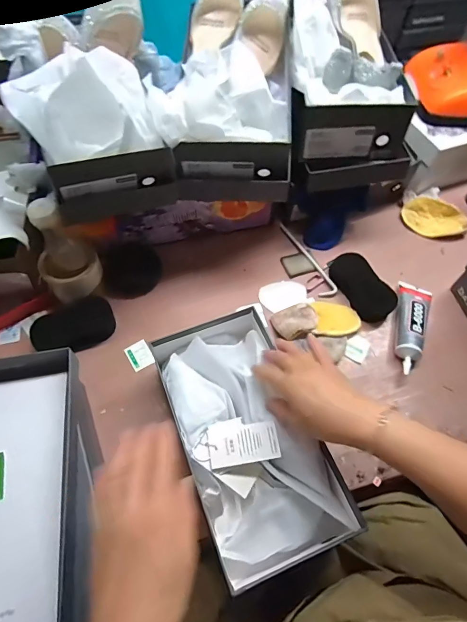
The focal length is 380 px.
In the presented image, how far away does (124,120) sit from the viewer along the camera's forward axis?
39.7 centimetres

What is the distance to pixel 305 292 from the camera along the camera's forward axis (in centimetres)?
63.9

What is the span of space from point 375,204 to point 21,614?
0.78m

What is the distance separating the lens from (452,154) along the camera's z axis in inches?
27.34

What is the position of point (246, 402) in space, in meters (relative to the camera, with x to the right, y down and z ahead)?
(0.016, 0.113, 0.475)

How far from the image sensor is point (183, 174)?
0.53 m

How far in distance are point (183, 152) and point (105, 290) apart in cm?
26.4

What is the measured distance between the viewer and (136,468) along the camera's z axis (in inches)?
11.91

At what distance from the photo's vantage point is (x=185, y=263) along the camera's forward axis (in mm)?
694

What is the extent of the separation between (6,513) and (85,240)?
1.258 ft

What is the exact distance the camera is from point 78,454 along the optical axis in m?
0.43

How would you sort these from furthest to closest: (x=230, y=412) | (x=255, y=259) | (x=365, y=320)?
(x=255, y=259), (x=365, y=320), (x=230, y=412)

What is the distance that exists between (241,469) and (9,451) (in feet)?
0.96

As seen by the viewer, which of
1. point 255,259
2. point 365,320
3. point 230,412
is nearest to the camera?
point 230,412

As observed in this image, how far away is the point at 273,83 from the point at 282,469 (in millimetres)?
559

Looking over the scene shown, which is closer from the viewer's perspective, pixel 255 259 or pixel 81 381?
pixel 81 381

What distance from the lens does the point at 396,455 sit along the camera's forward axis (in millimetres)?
355

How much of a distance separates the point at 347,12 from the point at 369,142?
0.819 feet

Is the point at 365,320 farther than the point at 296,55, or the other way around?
the point at 365,320

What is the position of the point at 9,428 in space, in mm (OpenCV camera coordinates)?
(-290, 152, 486)

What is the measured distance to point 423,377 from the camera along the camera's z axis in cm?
57.8

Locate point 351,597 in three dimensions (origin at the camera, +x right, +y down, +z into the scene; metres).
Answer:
(0.115, 0.279, 0.380)

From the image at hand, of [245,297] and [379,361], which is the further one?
[245,297]
